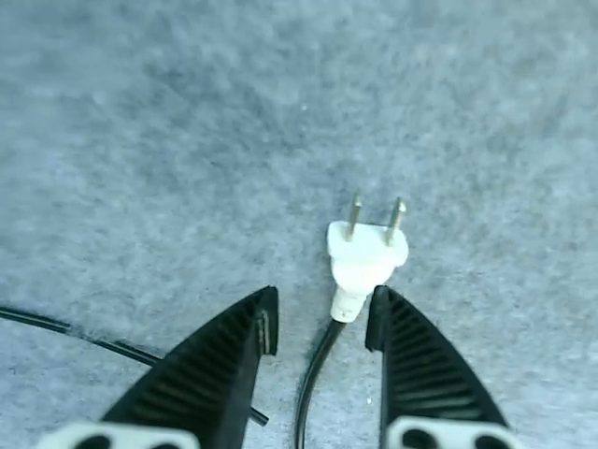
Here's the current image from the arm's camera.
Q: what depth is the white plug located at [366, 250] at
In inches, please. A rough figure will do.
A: 5 in
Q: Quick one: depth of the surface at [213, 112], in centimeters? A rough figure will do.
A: 11 cm
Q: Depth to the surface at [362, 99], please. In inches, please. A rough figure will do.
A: 4 in
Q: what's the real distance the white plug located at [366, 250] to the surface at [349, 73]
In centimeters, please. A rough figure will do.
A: 5 cm
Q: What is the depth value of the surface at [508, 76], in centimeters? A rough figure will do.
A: 10 cm
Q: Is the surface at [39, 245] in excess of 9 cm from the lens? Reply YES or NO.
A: YES
